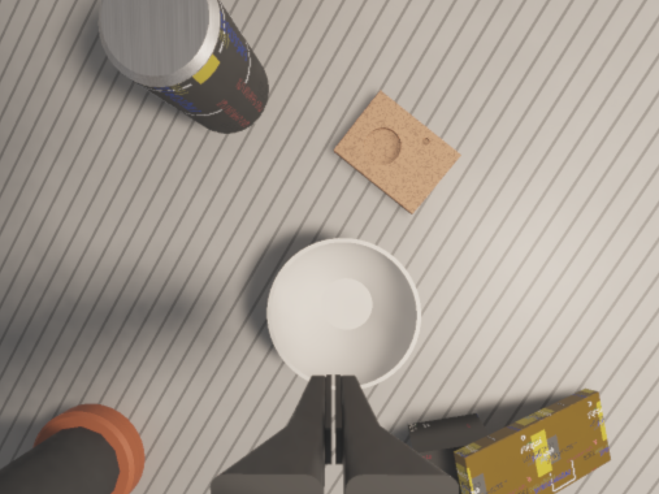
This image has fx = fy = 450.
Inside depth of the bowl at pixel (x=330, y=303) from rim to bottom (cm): 4.7
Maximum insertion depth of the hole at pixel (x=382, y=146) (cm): 0.6
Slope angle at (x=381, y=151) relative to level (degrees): 0
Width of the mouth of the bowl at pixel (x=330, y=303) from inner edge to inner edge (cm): 9.9
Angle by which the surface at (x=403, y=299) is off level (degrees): 61
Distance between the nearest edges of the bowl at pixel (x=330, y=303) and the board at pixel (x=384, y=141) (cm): 4.6
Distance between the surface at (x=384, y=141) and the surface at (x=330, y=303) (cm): 13.0
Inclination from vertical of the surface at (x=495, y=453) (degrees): 60
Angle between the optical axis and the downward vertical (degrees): 5
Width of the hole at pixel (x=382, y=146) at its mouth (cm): 2.7
